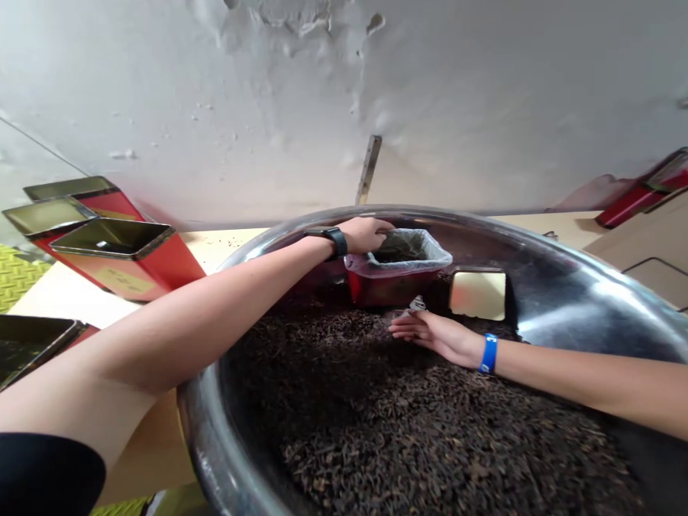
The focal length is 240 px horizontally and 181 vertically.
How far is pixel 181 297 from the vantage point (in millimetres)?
192

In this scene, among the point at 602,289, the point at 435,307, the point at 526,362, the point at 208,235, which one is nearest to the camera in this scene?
the point at 526,362

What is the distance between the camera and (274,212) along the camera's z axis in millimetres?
672

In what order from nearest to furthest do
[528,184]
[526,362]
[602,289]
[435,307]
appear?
[526,362]
[602,289]
[435,307]
[528,184]

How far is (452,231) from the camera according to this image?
52.5 centimetres

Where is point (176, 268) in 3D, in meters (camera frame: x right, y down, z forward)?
(-0.288, 0.023, 0.404)

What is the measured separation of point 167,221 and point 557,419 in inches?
33.89

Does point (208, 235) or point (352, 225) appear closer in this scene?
point (352, 225)

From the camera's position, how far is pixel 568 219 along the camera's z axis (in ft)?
3.064

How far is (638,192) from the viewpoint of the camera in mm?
822

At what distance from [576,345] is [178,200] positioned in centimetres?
88.3

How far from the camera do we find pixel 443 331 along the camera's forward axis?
33.1 cm

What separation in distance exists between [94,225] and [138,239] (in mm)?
77

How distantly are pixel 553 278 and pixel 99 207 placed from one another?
864mm

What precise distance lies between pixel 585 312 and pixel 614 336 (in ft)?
0.162

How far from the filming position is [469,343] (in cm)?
30.3

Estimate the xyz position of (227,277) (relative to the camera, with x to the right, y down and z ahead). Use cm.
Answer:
(-10.8, 2.4, 21.8)

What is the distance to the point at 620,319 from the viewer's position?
1.105 ft

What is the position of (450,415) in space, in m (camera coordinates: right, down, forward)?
(0.113, 0.223, 0.252)

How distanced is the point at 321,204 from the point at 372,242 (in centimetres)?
40.4

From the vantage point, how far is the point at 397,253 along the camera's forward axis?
447 millimetres

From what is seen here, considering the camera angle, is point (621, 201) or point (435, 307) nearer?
point (435, 307)
